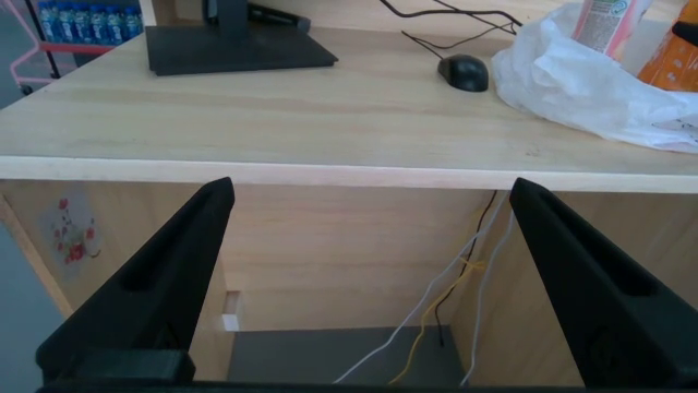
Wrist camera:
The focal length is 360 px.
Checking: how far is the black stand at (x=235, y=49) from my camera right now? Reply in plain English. Depth: 0.454 m.
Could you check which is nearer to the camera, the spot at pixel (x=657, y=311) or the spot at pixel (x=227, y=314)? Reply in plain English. The spot at pixel (x=657, y=311) is closer to the camera.
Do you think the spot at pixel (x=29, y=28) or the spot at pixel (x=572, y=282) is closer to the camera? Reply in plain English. The spot at pixel (x=572, y=282).
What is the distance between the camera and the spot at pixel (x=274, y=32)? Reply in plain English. About 0.532 m.
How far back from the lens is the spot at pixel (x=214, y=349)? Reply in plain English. It's roughly 0.930 m from the lens.
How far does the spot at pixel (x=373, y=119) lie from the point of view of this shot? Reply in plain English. It's about 0.345 m away.
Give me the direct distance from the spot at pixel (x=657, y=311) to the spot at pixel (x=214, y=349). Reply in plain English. Roughly 1.013 m in a straight line.
